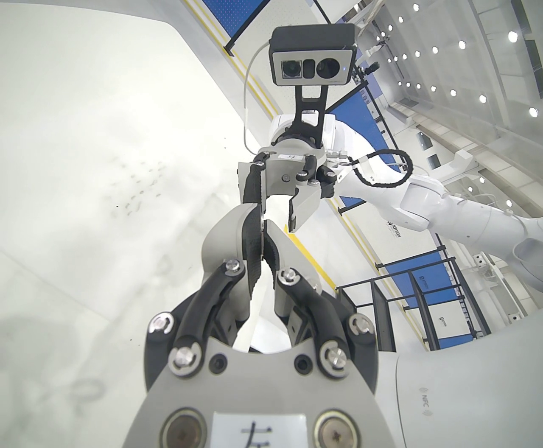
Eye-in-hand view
the depth at the spot at pixel [421, 21]? I need it in cm.
438

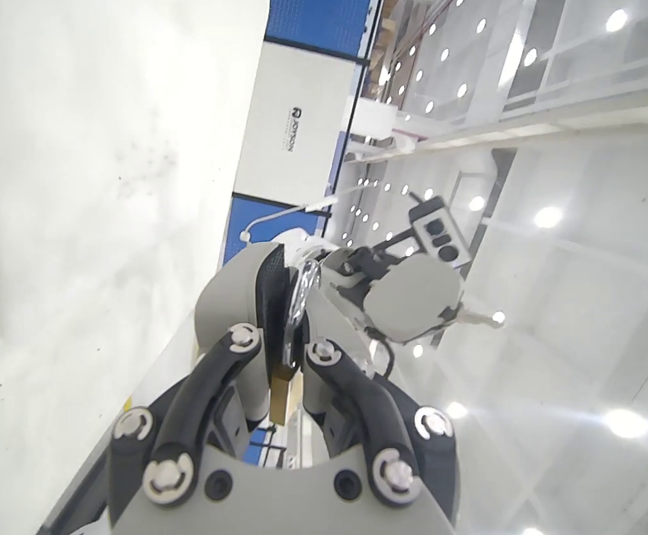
the depth at the spot at pixel [104, 138]? I need it in cm.
18

